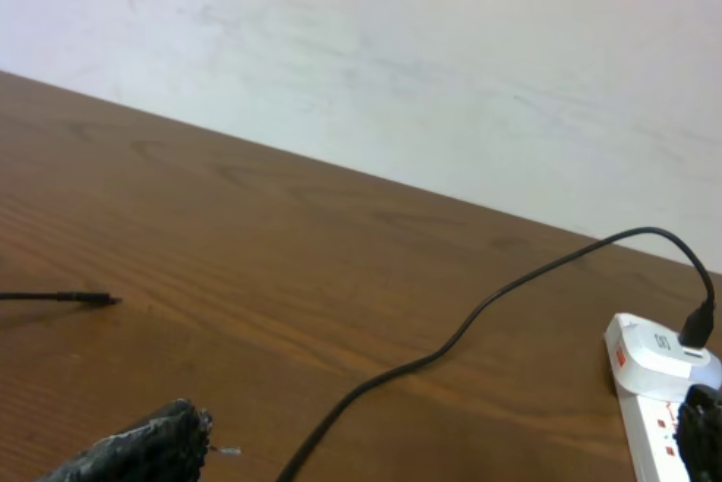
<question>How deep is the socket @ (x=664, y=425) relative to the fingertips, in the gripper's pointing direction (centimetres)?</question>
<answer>16.7 cm ahead.</answer>
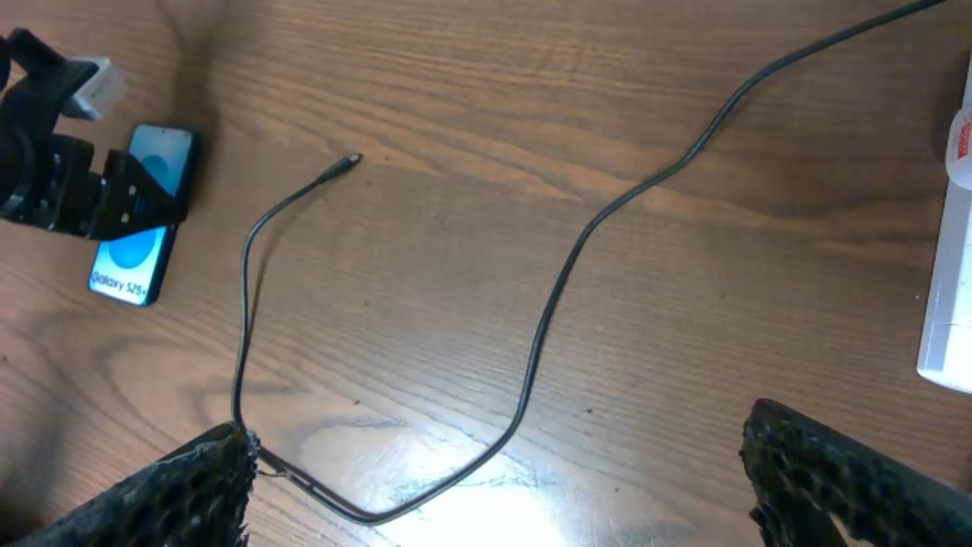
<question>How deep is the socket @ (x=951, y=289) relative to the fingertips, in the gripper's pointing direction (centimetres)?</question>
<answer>15.9 cm ahead.</answer>
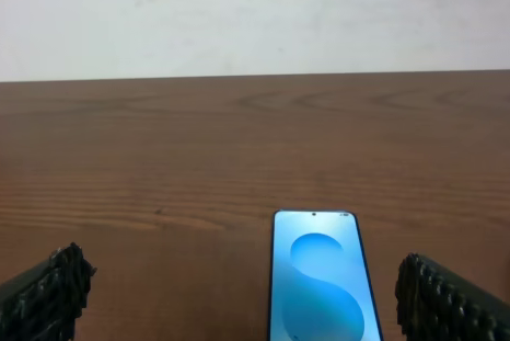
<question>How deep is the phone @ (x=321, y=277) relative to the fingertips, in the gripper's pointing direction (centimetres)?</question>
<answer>12.8 cm ahead.</answer>
